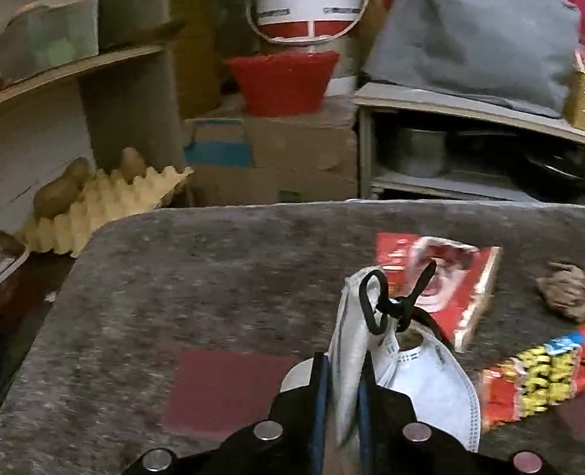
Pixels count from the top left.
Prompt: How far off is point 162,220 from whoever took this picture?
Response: Maybe 36.8 centimetres.

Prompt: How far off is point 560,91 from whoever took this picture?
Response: Maybe 57.3 centimetres.

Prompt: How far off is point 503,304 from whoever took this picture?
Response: Maybe 23.8 centimetres.

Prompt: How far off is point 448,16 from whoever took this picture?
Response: Maybe 61.5 centimetres.

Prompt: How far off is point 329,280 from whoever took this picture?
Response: Maybe 27.5 centimetres.

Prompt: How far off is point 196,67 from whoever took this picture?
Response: Maybe 70.0 centimetres.

